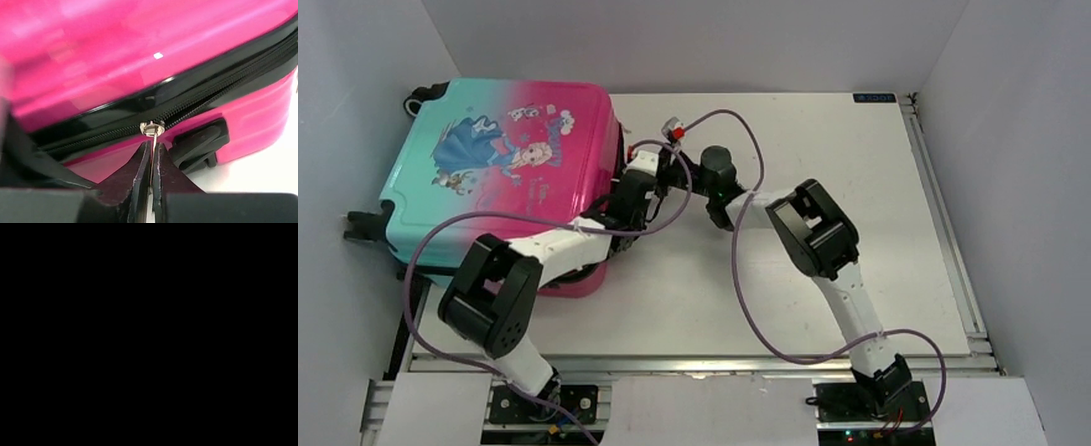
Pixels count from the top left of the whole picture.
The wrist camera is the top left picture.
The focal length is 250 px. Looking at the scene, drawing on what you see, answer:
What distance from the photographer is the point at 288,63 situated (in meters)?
0.152

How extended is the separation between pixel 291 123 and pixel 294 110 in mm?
20

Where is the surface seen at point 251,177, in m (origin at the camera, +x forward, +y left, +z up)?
(0.226, -0.098, -0.063)

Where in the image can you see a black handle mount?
(201,146)

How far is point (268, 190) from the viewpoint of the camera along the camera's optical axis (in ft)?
0.694

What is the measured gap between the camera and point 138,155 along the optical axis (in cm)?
11.9

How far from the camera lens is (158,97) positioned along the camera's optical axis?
0.146m

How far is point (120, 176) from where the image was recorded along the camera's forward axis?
92 mm

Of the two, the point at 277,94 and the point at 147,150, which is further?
the point at 277,94

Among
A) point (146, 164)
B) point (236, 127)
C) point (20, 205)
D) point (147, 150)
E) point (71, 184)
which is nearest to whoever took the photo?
point (20, 205)

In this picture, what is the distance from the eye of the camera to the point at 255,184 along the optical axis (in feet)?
0.722

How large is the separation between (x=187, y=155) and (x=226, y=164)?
89mm

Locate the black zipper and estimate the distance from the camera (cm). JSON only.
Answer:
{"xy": [233, 88], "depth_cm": 15.4}

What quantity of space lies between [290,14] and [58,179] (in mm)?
161

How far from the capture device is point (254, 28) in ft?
0.437

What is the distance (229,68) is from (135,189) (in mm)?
98

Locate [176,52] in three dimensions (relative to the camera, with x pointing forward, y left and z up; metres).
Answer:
(0.134, -0.015, 0.032)

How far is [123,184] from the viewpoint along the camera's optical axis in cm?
8.3

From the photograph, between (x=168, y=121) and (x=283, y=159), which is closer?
(x=168, y=121)
